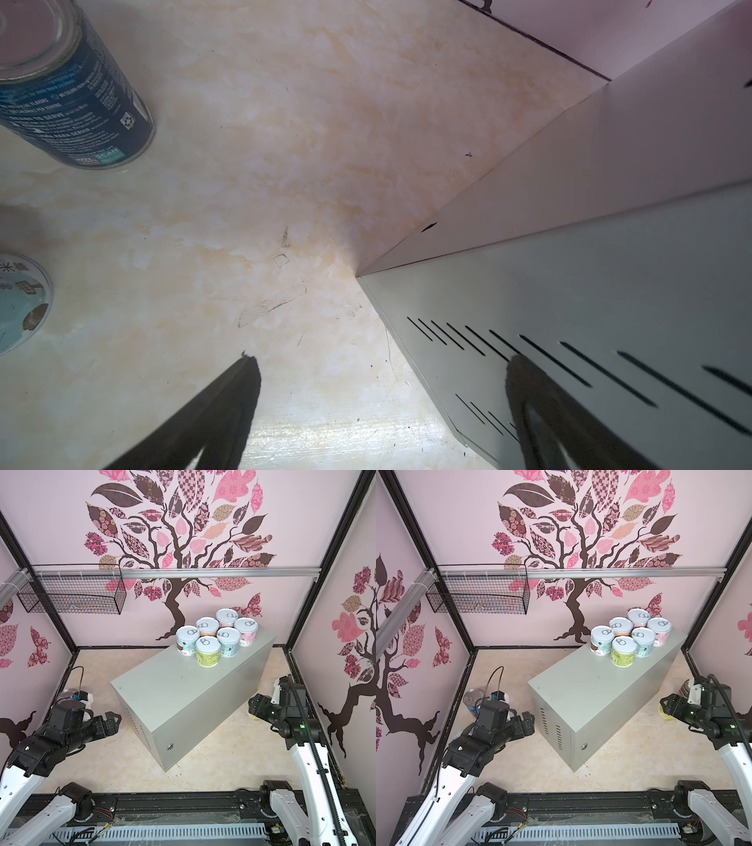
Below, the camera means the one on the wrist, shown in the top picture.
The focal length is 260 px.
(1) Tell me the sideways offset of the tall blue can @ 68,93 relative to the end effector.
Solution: Around 19.9 centimetres to the left.
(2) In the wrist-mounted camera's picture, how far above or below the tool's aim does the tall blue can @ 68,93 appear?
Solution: Go 8.2 centimetres up.
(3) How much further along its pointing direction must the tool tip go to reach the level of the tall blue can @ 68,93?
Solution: 12.8 centimetres more.
